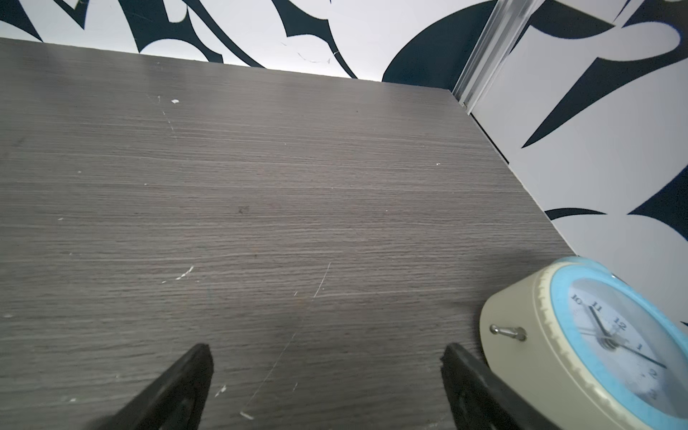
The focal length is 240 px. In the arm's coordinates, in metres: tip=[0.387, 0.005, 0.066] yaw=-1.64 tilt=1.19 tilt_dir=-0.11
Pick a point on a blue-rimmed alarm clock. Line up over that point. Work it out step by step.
Blue-rimmed alarm clock: pixel (596, 342)
Spot straight below the gripper: (315, 382)
Offset right in the picture ≈ 0.133 m
Offset up in the picture ≈ 0.008 m
Picture right, in the arm's axes = (cos(yaw), sin(yaw)) = (cos(-1.64), sin(-1.64)) = (-0.069, -0.998)
Picture up, in the arm's axes = (-sin(yaw), cos(yaw)) = (0.998, -0.069)
Move = offset right × picture right + offset up × picture up = 0.133 × (-0.069, -0.998) + 0.008 × (0.998, -0.069) = (-0.001, -0.133) m
Target = tip + move = (0.387, 0.005) + (-0.001, -0.133) = (0.386, -0.128) m
Length of the move = √((-0.001)² + (-0.133)²) = 0.133 m
Lined up before the move (within 0.02 m)? 0.133 ≥ 0.02, so no
